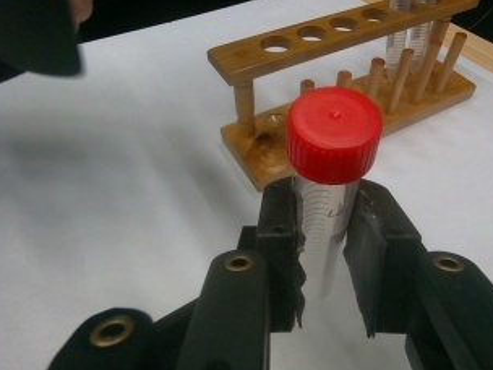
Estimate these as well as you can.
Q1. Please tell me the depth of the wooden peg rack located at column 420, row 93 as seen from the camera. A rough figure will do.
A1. 31 centimetres.

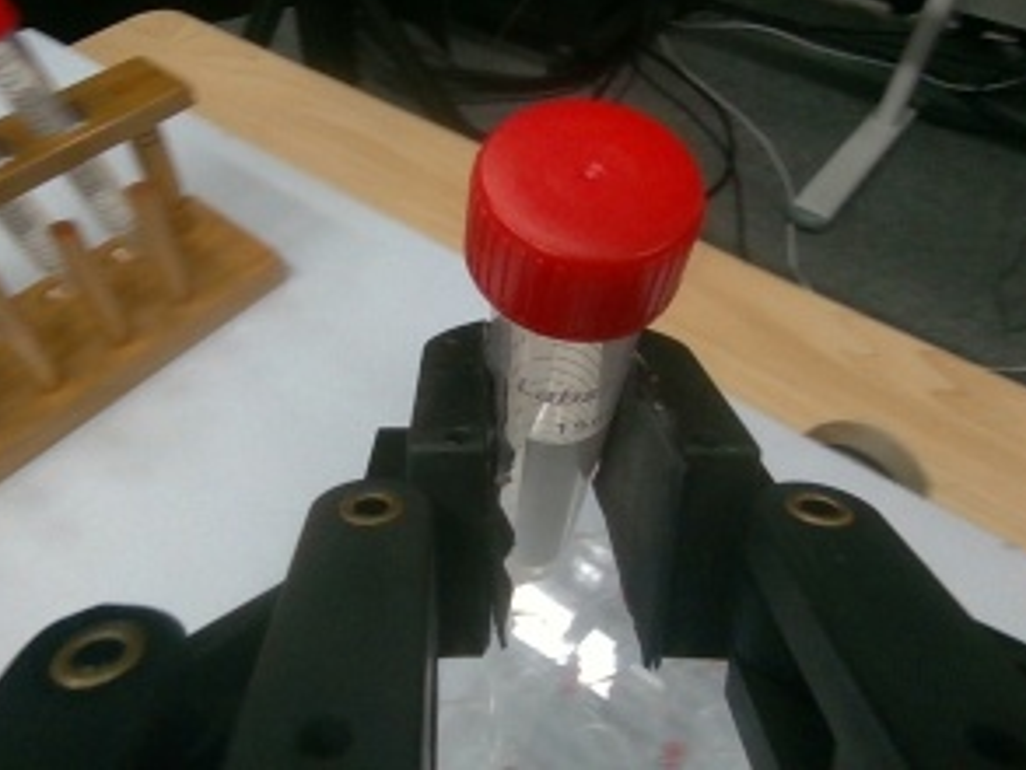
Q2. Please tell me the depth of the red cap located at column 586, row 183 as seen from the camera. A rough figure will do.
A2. 5 centimetres.

